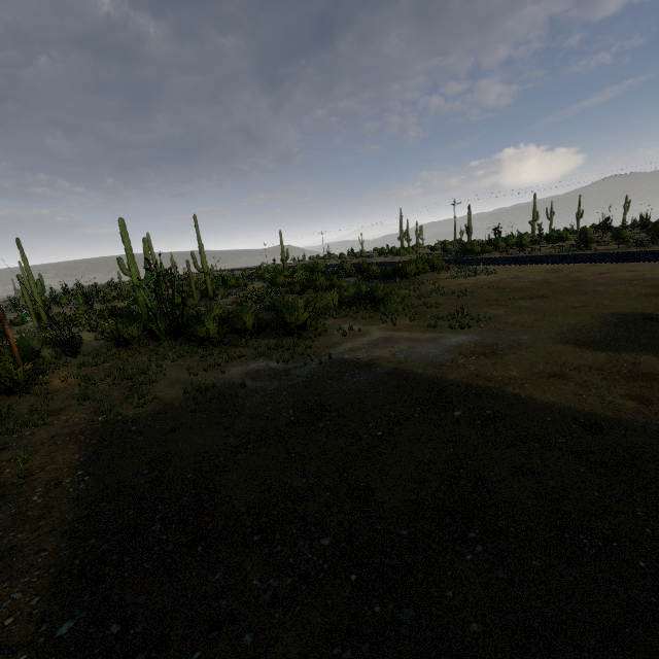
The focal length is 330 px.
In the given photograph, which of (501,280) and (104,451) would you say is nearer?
(104,451)

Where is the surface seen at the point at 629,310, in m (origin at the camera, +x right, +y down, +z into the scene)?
(12.93, -0.82, 14.20)

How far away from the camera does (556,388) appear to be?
8.59 meters

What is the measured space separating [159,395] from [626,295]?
72.6 ft

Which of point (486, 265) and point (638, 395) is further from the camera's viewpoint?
point (486, 265)

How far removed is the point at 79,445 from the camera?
9023 mm

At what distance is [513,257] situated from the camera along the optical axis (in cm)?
3816

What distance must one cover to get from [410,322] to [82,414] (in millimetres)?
14508

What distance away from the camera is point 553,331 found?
12.9 metres

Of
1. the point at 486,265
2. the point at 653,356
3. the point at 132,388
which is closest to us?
the point at 653,356

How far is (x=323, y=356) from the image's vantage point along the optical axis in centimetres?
1390

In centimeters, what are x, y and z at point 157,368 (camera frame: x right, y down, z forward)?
(-809, 181, 1545)

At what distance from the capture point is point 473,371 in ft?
33.8

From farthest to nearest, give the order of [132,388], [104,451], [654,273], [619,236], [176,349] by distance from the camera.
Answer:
[619,236] → [654,273] → [176,349] → [132,388] → [104,451]

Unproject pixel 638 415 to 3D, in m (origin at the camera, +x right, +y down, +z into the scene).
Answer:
(6.58, 1.83, 7.00)

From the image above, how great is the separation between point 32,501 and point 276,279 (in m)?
35.8

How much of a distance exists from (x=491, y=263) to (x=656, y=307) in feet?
74.8

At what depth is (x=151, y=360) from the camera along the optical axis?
54.8 feet

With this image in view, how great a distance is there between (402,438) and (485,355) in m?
5.78

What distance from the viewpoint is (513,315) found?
15.9 meters

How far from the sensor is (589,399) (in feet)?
25.9

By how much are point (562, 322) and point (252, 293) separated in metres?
27.1

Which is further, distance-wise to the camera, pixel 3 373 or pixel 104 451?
pixel 3 373
